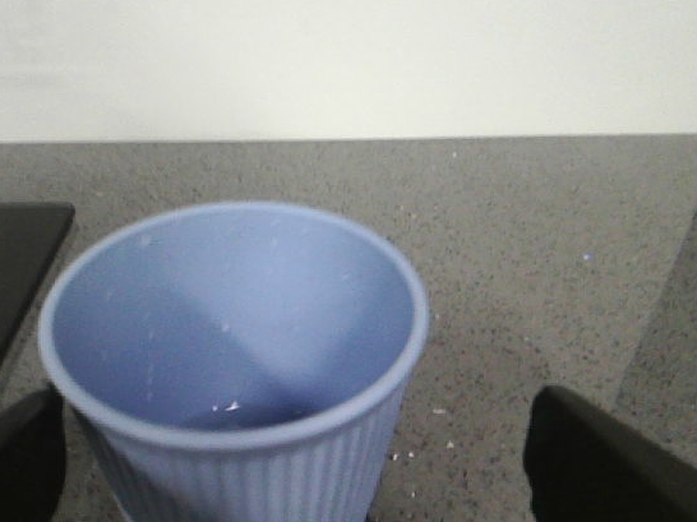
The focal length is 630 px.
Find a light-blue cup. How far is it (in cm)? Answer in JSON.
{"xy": [231, 346], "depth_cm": 19.1}
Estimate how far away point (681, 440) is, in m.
0.254
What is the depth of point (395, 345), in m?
0.150
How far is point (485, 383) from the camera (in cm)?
27.5
